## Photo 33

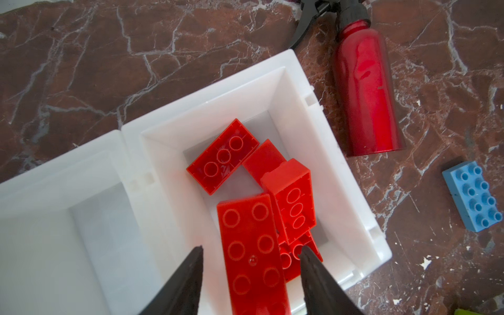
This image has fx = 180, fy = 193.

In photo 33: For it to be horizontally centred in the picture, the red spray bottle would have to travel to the left.
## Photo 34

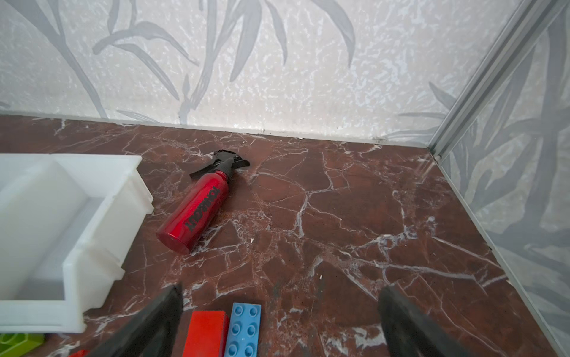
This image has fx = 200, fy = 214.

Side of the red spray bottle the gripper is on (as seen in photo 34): right
